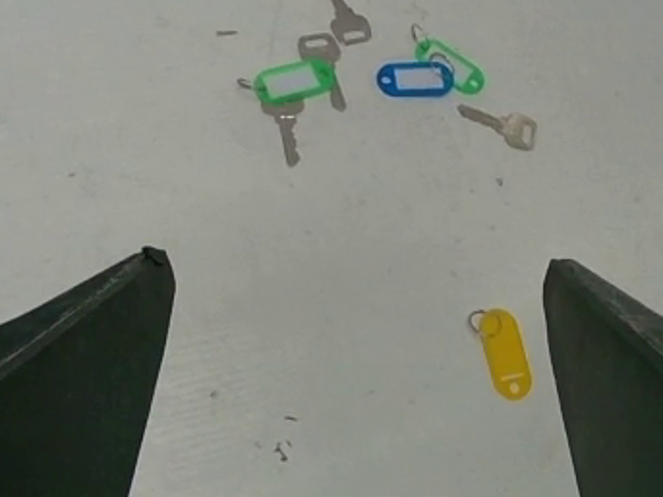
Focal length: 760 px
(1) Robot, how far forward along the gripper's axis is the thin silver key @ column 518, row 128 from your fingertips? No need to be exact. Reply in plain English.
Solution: Measured along the approach axis, the fingertips are short of the thin silver key @ column 518, row 128 by 25 centimeters.
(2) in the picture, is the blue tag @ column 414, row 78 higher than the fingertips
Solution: Yes.
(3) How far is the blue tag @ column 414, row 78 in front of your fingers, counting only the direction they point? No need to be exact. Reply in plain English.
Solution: In the gripper's forward direction, the gap from the tips to the blue tag @ column 414, row 78 measures 27 centimeters.
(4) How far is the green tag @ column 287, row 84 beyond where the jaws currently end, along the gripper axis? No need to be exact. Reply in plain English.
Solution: The gripper's remaining advance to be level with the green tag @ column 287, row 84 is 24 centimeters.
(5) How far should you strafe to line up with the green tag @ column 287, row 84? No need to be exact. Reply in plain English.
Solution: The arm's lateral step to align the jaws with the green tag @ column 287, row 84 is 5 centimeters left.
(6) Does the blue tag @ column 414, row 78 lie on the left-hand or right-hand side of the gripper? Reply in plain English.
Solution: The blue tag @ column 414, row 78 lies to the gripper's right.
